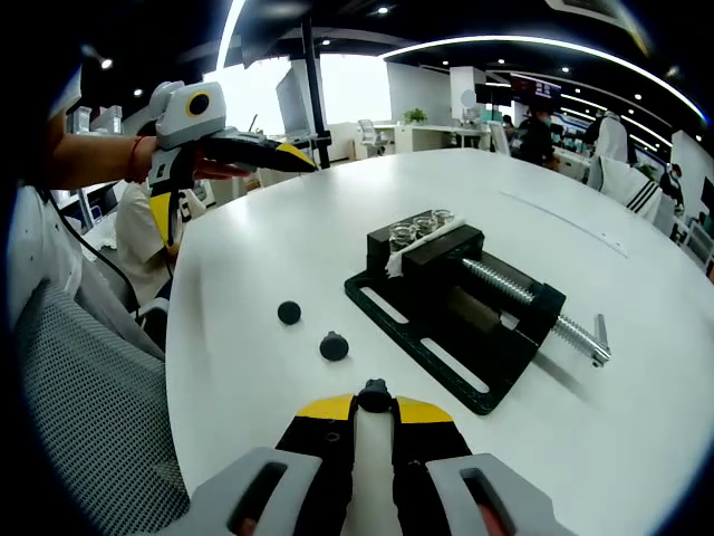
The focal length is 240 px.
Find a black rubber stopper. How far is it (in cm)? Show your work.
Position in the image: (333, 346)
Endpoints: (324, 337), (343, 356)
Size in pixels = sqrt((343 - 324)^2 + (356 - 337)^2) = 27 px
True size: about 1.8 cm
Distance = focal length * true size / size in pixels = 240 * 1.8 / 27 = 16.0 cm
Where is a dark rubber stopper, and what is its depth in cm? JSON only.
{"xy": [288, 312], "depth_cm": 18.0}
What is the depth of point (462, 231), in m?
0.184
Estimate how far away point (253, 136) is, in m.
0.208
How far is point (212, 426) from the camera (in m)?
0.112
